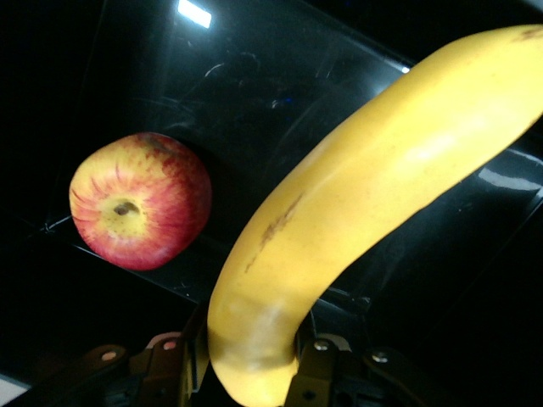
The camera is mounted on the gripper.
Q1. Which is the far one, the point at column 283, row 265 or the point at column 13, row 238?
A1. the point at column 13, row 238

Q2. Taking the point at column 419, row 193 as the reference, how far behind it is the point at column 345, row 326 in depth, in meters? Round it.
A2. 0.16 metres

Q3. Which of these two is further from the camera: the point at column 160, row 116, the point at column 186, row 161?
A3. the point at column 160, row 116

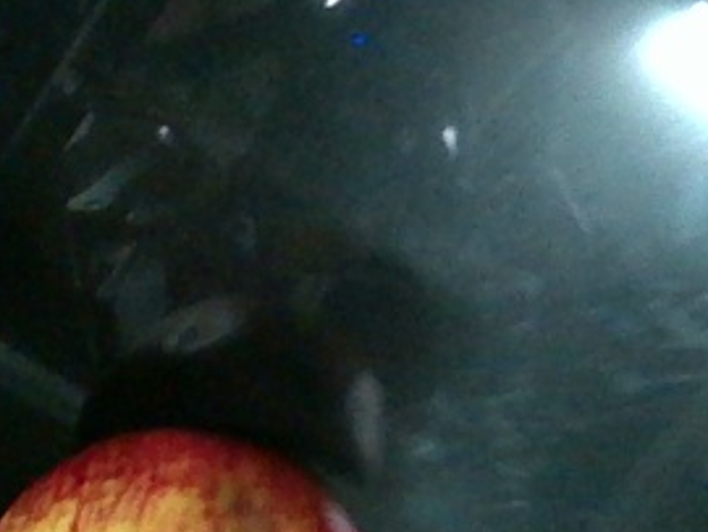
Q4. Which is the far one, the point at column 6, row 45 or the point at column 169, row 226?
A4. the point at column 169, row 226

